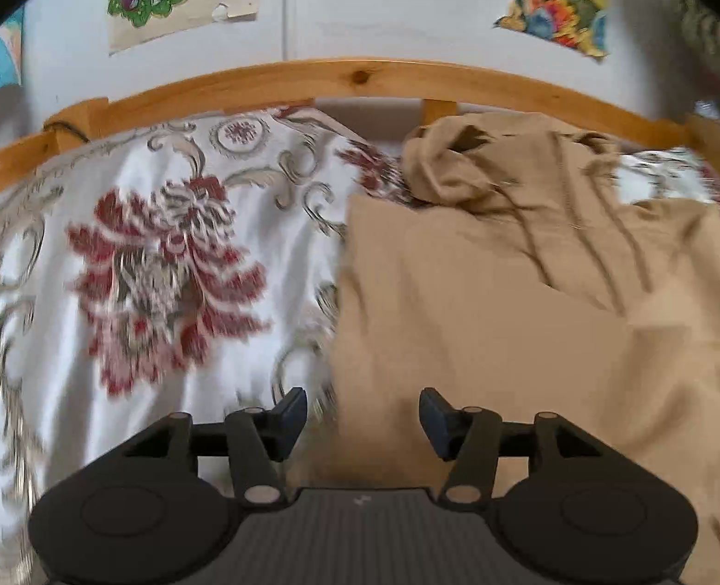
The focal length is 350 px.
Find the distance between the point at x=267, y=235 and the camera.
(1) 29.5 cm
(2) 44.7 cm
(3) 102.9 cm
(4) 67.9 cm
1
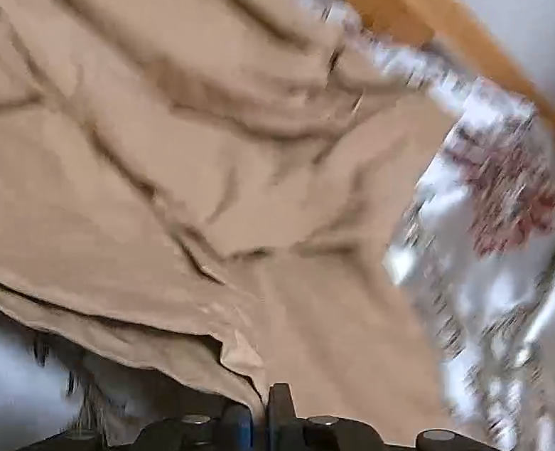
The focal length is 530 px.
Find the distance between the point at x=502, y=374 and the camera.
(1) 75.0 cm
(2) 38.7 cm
2
